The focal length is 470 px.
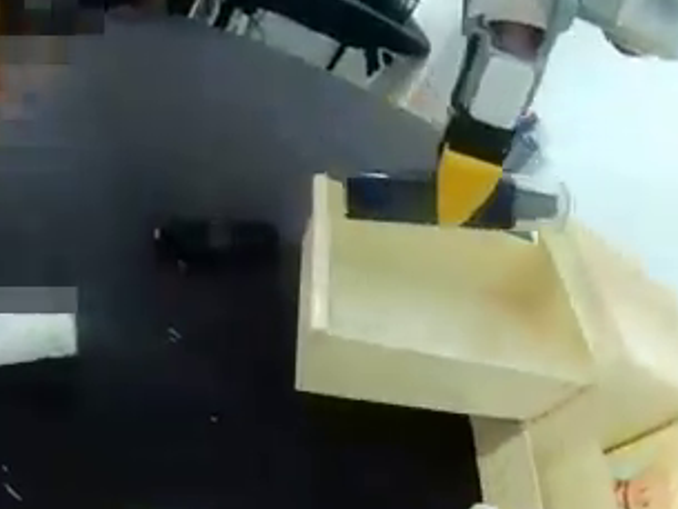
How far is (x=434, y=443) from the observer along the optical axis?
314 millimetres

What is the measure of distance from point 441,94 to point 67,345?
1131 millimetres

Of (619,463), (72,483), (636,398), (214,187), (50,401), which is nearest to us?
(72,483)

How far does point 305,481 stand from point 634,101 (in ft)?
2.063

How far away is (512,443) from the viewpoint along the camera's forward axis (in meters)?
0.295

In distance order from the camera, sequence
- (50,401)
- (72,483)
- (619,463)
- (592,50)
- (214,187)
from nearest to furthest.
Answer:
(72,483) < (50,401) < (619,463) < (214,187) < (592,50)

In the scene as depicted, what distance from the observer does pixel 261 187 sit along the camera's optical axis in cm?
42.3

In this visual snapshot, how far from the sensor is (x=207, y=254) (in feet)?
1.105

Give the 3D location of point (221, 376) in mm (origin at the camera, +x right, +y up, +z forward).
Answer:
(-73, -73, 274)

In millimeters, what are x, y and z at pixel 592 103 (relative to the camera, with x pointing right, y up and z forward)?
(381, 245, 621)

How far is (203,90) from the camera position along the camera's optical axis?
502 mm

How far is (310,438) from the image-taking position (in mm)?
272

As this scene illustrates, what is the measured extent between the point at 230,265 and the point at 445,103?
93.4 cm

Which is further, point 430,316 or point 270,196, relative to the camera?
point 270,196

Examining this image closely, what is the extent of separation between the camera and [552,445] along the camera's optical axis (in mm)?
300

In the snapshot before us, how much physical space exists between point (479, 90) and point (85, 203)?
0.924ft

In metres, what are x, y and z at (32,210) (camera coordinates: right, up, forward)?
(-0.219, 0.039, 0.285)

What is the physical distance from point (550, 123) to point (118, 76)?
2.081ft

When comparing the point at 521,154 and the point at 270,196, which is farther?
the point at 521,154

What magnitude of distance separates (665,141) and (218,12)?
1.104 meters

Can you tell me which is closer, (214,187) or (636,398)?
(636,398)

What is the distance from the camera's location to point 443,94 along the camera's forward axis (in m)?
1.144

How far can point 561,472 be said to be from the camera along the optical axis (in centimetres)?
30.5
